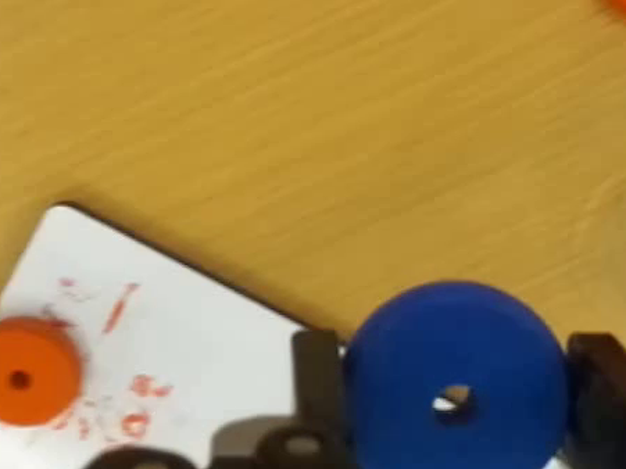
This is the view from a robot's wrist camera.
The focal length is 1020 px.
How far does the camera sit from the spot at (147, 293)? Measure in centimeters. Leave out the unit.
32.8

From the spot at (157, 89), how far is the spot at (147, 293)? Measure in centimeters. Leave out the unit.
6.6

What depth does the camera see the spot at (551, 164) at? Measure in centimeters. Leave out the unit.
32.2

